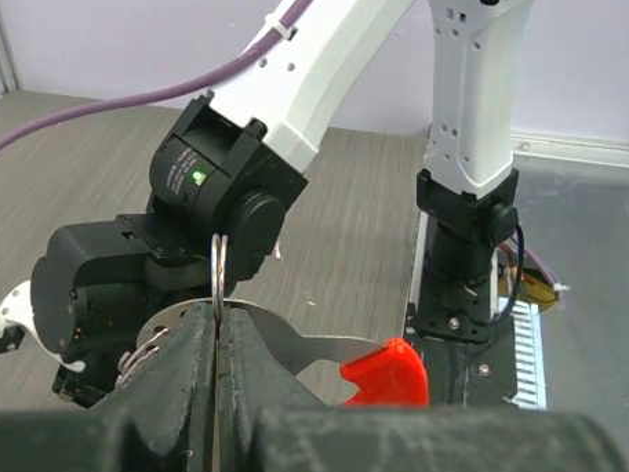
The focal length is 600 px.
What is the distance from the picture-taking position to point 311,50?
327 millimetres

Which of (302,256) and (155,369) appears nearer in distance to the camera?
(155,369)

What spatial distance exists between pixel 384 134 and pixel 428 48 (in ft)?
0.430

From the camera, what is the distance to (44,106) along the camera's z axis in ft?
3.080

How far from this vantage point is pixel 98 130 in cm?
88.9

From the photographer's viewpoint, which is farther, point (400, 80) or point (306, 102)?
point (400, 80)

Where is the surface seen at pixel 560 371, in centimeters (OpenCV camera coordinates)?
(22.6, 12.7, 59.1)

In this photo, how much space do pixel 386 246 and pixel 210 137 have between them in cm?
41.1

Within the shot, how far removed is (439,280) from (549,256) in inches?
5.78

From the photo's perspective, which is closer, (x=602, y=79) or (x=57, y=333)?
(x=57, y=333)

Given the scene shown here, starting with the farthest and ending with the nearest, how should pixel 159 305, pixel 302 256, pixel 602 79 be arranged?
pixel 602 79, pixel 302 256, pixel 159 305

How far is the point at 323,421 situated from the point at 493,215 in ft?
1.846

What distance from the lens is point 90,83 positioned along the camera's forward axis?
3.190 ft

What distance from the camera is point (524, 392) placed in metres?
0.571

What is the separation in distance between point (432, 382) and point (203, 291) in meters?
0.304

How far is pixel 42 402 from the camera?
52.6 cm

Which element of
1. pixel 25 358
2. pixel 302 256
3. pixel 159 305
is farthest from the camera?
pixel 302 256

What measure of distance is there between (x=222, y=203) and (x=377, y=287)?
1.217 feet

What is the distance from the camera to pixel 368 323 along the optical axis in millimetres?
624

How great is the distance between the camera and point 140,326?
13.00 inches

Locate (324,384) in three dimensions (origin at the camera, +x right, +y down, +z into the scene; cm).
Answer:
(0.8, 13.9, 56.3)

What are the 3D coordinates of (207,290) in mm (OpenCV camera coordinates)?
(-63, 32, 346)

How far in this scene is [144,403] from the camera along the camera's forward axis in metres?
0.080
